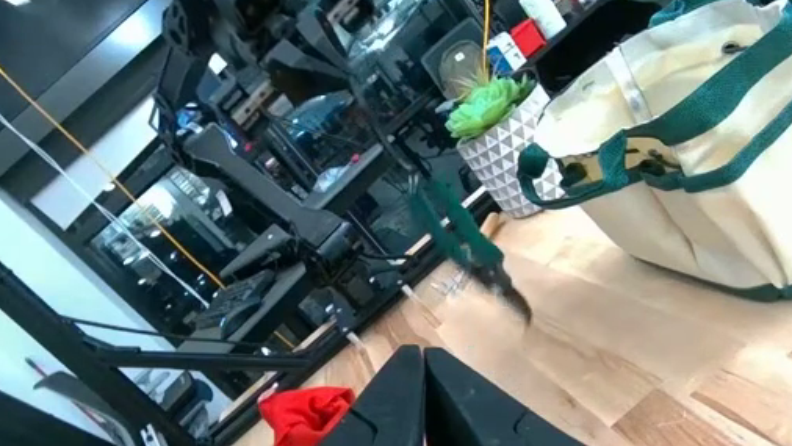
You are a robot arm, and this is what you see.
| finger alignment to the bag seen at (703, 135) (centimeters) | right by 15.5, up by 3.4 |
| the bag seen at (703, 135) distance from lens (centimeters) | 26.0 |
